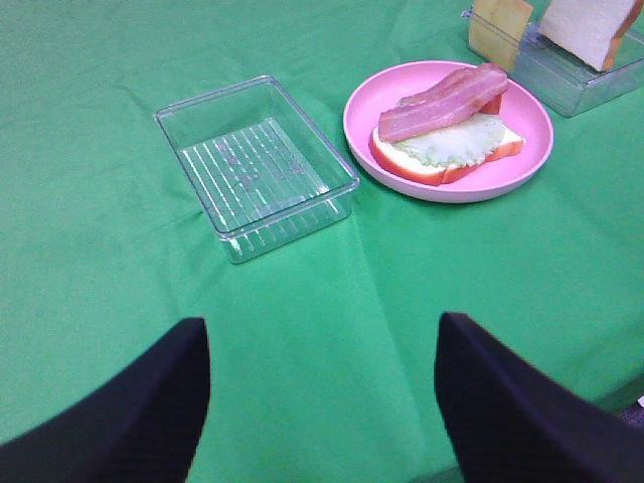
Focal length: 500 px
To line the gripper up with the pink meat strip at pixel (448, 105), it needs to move 135 mm to the right.
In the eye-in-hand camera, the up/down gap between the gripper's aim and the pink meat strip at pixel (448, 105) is 2 mm up.
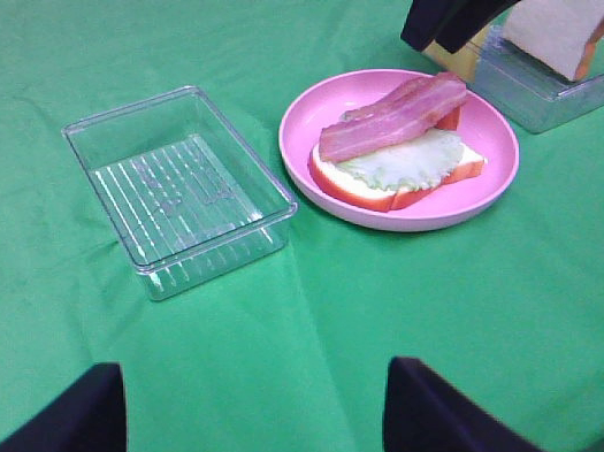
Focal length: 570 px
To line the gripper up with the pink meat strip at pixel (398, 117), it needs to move 135 mm to the right.
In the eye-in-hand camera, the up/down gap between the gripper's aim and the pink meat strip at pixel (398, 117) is 4 mm up.
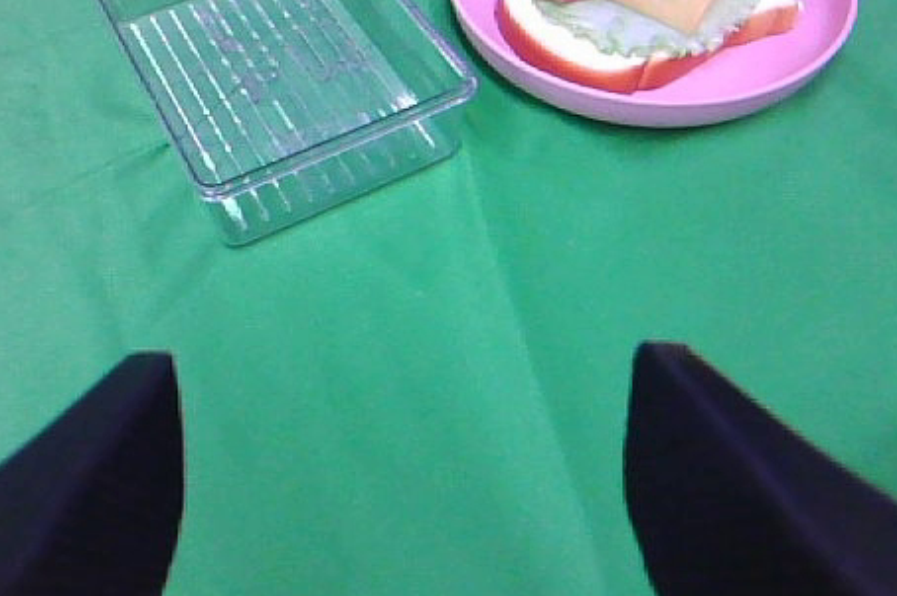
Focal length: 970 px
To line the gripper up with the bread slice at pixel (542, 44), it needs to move 77 mm to the right.
